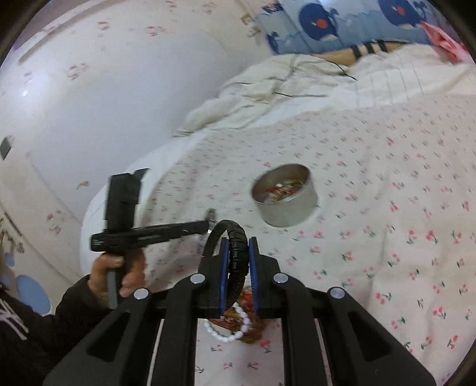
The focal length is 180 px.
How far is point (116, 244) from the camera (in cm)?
19.3
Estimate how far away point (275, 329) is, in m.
0.162
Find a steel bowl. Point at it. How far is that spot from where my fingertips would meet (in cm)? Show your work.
Where the fingertips would meet: at (240, 249), depth ≈ 12.9 cm
Steel bowl: at (293, 209), depth ≈ 24.7 cm
Forward = object depth − fingertip depth = 24.7 − 12.9 = 11.8 cm
Right of the fingertips ≈ 7.5 cm
Down from the fingertips ≈ -2.2 cm
Total distance = √(forward² + right² + down²) = √(11.8² + 7.5² + (-2.2)²) = 14.2 cm
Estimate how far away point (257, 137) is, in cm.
59.2
